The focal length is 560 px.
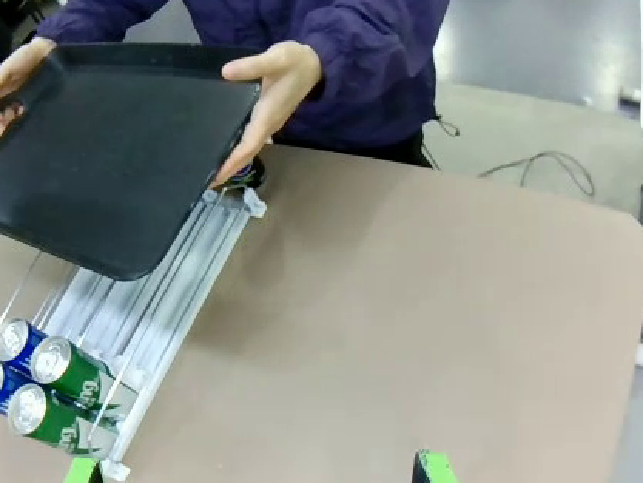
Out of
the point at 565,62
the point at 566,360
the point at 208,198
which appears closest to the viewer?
the point at 566,360

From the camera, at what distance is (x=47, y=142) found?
635mm

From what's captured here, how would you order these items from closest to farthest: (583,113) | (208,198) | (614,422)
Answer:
1. (614,422)
2. (208,198)
3. (583,113)

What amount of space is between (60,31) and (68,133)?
0.673ft

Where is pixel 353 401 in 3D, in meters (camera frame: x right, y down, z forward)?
(0.034, 0.161, 0.553)

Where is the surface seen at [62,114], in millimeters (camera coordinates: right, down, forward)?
(-326, -168, 656)

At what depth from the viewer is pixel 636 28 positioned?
6.360ft

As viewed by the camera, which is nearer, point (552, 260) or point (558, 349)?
point (558, 349)

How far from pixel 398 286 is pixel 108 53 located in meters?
0.454

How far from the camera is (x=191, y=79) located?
597mm

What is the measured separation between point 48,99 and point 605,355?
2.437ft

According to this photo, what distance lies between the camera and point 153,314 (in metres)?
0.666

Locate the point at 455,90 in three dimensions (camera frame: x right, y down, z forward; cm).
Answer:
(49.1, -55.2, 196.8)

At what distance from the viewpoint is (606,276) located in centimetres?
55.4

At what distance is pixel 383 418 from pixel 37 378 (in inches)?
13.63

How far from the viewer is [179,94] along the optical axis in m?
0.589

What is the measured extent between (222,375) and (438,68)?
1.744m

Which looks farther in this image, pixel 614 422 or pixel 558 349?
pixel 558 349

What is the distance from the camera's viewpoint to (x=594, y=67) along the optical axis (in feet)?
6.161

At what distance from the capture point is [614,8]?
6.648ft

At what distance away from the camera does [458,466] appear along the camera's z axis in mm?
493

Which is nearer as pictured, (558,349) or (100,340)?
(558,349)

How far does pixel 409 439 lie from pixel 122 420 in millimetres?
324
